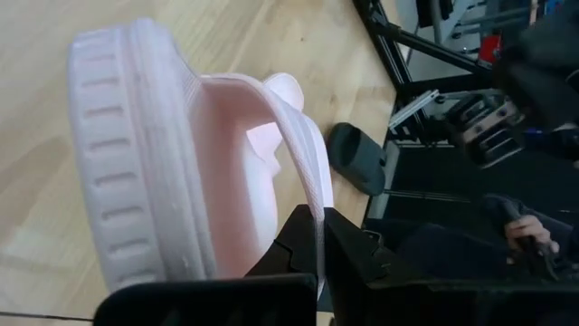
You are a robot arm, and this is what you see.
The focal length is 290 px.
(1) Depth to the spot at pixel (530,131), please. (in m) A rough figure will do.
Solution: around 0.21m
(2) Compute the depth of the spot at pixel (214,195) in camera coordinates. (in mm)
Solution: around 139mm
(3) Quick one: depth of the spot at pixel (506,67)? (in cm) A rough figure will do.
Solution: around 19cm
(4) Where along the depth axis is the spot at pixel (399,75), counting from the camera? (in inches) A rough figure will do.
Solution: around 31in
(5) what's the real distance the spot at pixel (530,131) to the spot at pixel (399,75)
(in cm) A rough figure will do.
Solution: around 62cm
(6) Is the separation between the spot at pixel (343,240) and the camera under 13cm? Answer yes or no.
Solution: yes
